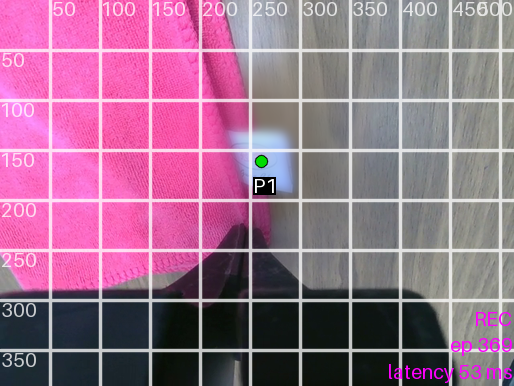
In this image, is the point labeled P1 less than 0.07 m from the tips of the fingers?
yes
